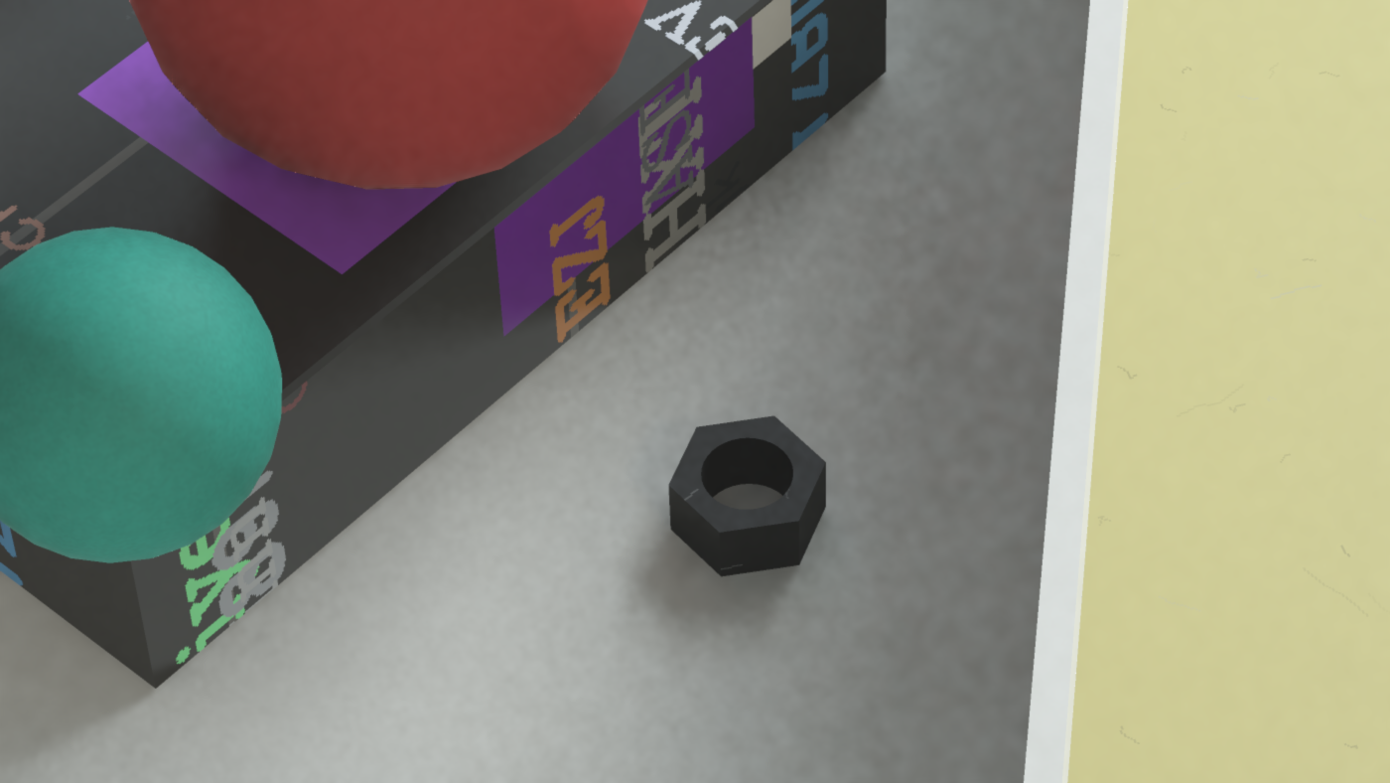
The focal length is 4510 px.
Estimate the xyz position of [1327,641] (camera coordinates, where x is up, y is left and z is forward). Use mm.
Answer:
(-34, -87, 621)

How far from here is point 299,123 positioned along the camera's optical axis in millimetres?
587

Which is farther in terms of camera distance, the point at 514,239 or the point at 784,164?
the point at 784,164

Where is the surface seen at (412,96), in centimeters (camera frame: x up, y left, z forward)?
(3.8, 3.6, 58.2)

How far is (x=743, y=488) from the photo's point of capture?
2.091ft

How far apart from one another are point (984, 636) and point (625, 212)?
0.272ft

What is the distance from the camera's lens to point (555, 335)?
652 mm

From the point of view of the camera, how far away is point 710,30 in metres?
0.645

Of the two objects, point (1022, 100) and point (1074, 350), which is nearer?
point (1074, 350)

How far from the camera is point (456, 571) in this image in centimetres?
62.9

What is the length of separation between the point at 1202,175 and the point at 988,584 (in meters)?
0.087

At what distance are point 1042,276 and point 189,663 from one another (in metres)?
0.139

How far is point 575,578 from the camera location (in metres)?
0.628

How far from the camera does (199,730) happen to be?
61.2cm

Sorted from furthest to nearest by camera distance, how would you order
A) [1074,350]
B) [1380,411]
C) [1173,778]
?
[1380,411] → [1173,778] → [1074,350]

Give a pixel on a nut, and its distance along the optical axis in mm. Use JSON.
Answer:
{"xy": [740, 464], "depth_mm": 634}

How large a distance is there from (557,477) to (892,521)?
4.8 centimetres

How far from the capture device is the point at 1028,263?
2.177ft
